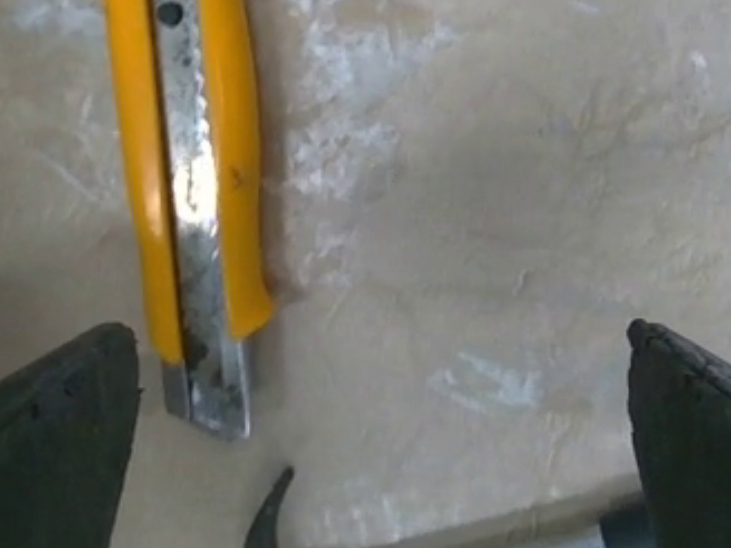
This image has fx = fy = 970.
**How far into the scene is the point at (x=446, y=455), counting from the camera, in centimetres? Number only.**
22.3

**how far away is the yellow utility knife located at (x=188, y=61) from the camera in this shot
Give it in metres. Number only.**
0.199

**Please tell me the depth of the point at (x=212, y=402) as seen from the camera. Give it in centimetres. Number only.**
21.9

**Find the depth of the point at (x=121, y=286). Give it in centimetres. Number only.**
22.9

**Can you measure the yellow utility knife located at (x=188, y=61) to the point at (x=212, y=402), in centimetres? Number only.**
7.5

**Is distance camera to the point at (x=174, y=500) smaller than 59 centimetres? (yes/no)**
yes

